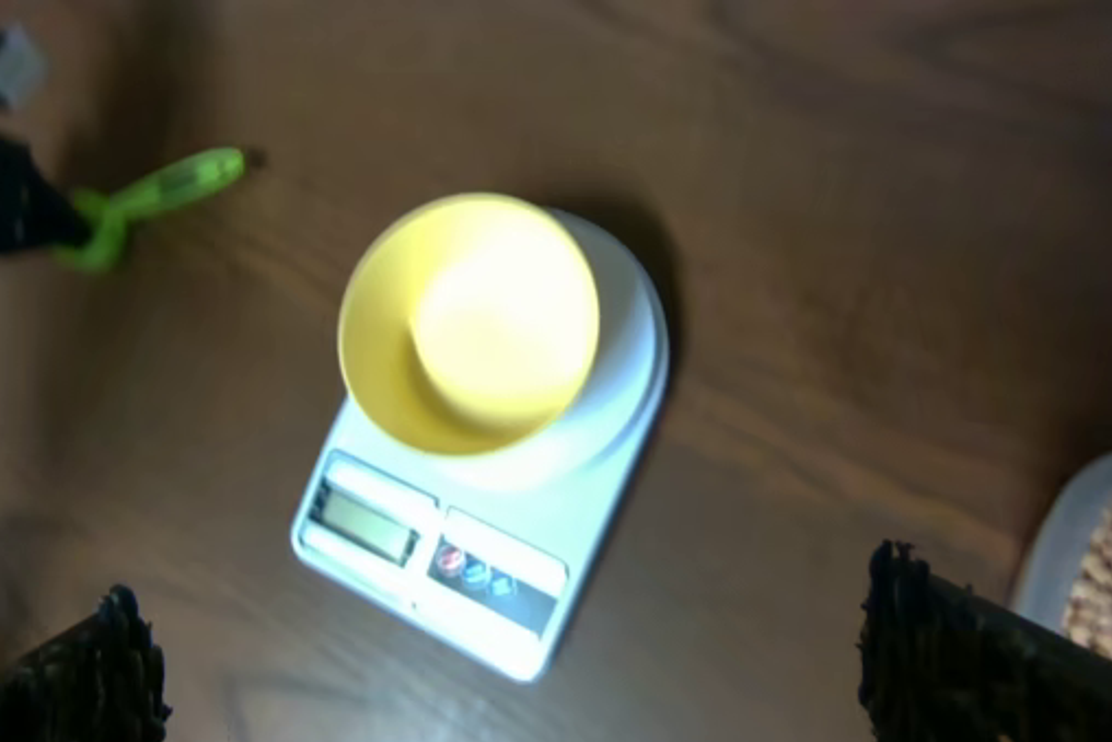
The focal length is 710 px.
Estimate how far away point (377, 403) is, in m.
0.326
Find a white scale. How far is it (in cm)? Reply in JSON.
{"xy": [458, 537], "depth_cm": 35.7}
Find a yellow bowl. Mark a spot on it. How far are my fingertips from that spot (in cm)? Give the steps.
Where the fingertips would meet: pixel (486, 651), depth ≈ 9.5 cm
Yellow bowl: pixel (467, 314), depth ≈ 35.6 cm
Ahead = object depth - fingertip depth = 35.6 - 9.5 = 26.1 cm
Right of the fingertips ≈ -1.0 cm
Down from the fingertips ≈ -7.3 cm
Distance = √(ahead² + right² + down²) = √(26.1² + (-1.0)² + (-7.3)²) = 27.1 cm
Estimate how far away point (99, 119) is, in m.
0.504
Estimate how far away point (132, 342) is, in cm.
45.9
